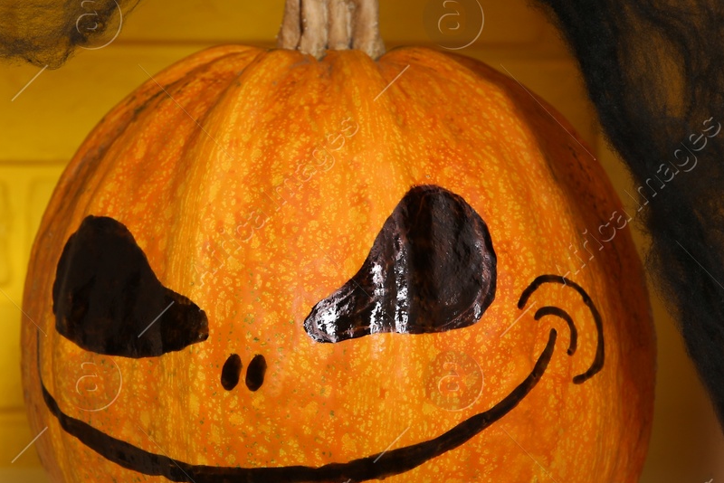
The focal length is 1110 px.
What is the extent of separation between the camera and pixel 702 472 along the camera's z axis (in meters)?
0.73

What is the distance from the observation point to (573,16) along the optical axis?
61cm

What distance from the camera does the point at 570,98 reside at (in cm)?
104

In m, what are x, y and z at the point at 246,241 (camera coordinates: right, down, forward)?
(-0.06, 0.00, 0.61)

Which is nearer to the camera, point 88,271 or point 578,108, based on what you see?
point 88,271

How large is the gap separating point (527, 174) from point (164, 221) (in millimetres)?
218

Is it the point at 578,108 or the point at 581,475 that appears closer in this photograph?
the point at 581,475

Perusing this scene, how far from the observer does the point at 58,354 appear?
0.66 metres

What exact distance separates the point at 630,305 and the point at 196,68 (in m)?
0.32

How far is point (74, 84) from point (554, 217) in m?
0.52

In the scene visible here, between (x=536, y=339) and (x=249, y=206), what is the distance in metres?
0.18

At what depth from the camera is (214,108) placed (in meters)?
0.67

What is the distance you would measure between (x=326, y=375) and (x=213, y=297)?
8 cm

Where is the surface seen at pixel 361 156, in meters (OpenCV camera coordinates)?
(0.00, -0.05, 0.63)

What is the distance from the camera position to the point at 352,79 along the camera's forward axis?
674mm

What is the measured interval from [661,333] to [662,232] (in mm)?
363

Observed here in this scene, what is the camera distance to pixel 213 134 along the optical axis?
0.65m

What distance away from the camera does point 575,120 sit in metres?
1.05

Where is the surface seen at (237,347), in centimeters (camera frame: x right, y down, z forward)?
(-7, 6, 60)

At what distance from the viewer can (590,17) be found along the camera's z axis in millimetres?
602
